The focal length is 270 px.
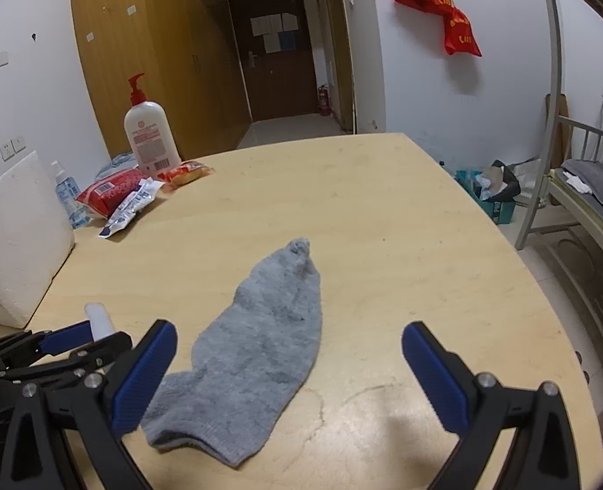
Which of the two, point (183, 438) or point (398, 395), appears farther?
point (398, 395)

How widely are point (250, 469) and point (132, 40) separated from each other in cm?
193.6

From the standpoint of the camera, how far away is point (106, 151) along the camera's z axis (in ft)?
4.863

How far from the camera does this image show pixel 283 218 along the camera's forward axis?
0.283 metres

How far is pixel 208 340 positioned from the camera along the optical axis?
169mm

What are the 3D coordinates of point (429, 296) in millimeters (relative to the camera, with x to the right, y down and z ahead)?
(96, 38, 182)

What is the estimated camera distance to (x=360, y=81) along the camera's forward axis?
1720 mm

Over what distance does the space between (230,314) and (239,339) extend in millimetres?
25

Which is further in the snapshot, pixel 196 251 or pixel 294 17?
pixel 294 17

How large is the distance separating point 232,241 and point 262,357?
13.7 cm

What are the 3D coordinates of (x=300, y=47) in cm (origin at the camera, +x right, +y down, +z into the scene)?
(1.9, -280.9, 311.3)

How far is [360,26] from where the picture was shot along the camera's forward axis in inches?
52.14

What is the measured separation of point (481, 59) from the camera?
3.486ft

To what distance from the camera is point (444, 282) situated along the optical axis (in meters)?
0.190

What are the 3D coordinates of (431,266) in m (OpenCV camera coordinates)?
(0.108, 0.018, 0.205)

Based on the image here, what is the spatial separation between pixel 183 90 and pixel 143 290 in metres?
1.899

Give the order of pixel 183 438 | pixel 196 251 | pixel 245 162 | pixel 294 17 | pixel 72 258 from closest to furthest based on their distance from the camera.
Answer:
pixel 183 438 → pixel 196 251 → pixel 72 258 → pixel 245 162 → pixel 294 17

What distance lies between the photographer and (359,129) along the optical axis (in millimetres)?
2131

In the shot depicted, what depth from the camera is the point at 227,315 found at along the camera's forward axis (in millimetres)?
187

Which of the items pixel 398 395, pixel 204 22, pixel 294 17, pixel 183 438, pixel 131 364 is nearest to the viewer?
pixel 131 364

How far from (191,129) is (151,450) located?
79.33 inches

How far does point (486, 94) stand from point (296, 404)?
6.206ft

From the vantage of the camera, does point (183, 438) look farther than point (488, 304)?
No
